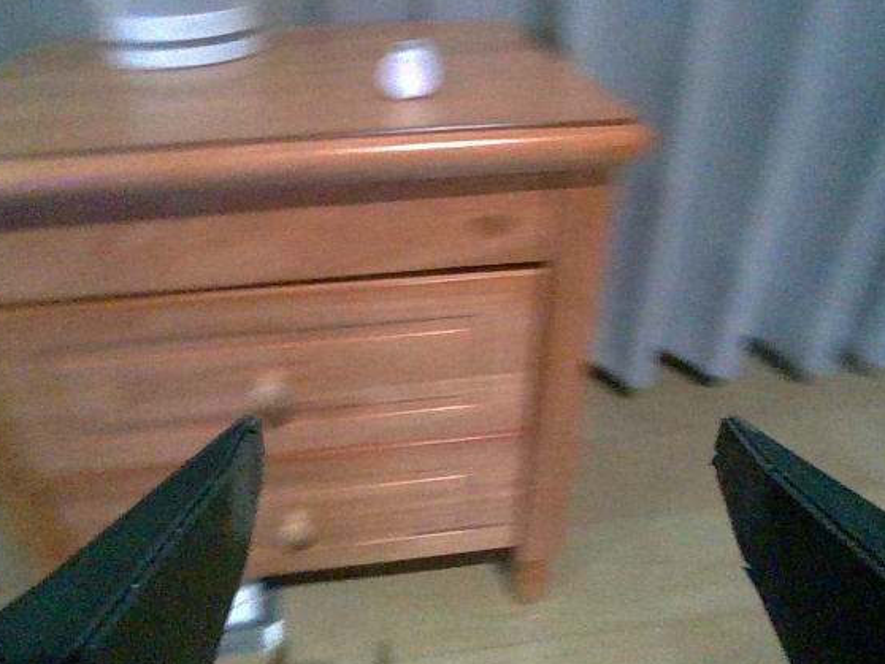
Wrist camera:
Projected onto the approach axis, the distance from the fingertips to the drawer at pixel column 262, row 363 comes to 28 centimetres.
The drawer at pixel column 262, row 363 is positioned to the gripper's left.
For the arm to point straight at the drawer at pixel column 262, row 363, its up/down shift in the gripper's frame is 19 centimetres down.
